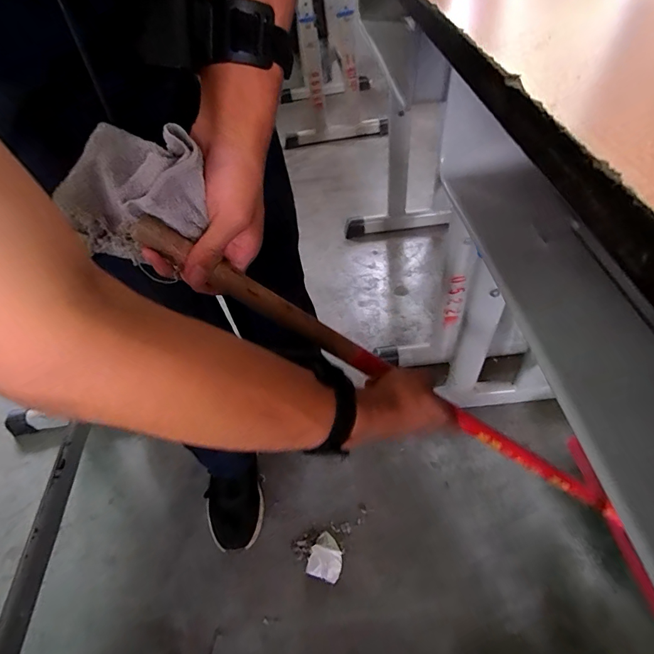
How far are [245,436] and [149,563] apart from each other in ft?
2.253

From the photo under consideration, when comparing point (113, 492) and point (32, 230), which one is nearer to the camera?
point (32, 230)

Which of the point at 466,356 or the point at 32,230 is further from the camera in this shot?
the point at 466,356

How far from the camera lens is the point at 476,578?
0.673m

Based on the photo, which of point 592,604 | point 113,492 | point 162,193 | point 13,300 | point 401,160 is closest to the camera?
point 13,300

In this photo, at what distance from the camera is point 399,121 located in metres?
1.034

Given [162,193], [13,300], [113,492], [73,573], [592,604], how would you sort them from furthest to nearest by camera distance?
[113,492]
[73,573]
[592,604]
[162,193]
[13,300]

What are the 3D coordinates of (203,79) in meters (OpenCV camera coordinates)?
(-0.089, -0.179, 0.283)

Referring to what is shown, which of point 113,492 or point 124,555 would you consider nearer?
point 124,555

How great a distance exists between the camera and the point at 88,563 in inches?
28.53

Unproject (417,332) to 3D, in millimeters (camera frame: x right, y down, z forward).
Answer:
(227, 15, 980)

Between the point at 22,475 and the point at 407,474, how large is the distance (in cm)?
84.7

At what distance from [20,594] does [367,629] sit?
516mm

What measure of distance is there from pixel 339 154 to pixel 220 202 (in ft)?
4.807

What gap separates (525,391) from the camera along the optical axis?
31.73 inches

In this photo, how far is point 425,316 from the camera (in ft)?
3.323

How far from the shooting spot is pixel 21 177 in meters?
0.144

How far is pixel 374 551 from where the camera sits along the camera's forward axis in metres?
0.707

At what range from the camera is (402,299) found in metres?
1.064

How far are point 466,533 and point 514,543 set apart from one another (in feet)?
0.267

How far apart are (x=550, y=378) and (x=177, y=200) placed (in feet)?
0.920

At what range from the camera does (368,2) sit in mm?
814

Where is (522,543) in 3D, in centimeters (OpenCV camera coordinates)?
(34.7, 38.4, 69.3)
